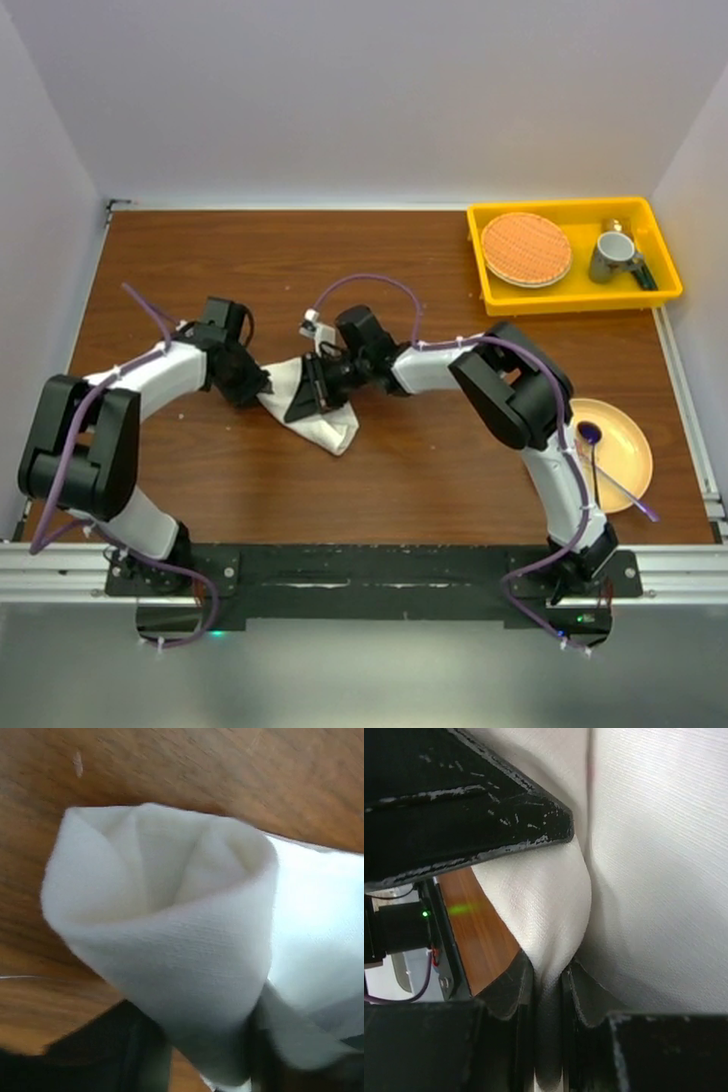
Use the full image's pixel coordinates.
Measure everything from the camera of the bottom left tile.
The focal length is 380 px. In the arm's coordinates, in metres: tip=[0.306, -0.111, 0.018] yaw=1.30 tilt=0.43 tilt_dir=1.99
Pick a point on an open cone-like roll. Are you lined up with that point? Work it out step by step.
Open cone-like roll: at (198, 918)
Spot straight below the gripper: (206, 963)
Gap right in the image: about -0.016 m
Gap up in the image: about 0.056 m
Image right, in the arm's axes = (cos(yaw), sin(yaw)) = (cos(1.30), sin(1.30)) = (0.267, 0.964)
Image up, in the arm's axes = (-sin(yaw), cos(yaw)) = (-0.964, 0.267)
Move = gap right * image right + gap up * image up = -0.016 * (0.267, 0.964) + 0.056 * (-0.964, 0.267) = (-0.058, 0.000) m
Goal = tip + move = (0.306, -0.111) + (-0.058, 0.000) = (0.248, -0.111) m
Distance to move = sqrt((-0.058)^2 + 0.000^2) = 0.058 m
Lined up (within 0.02 m)? 0.058 >= 0.02, so no
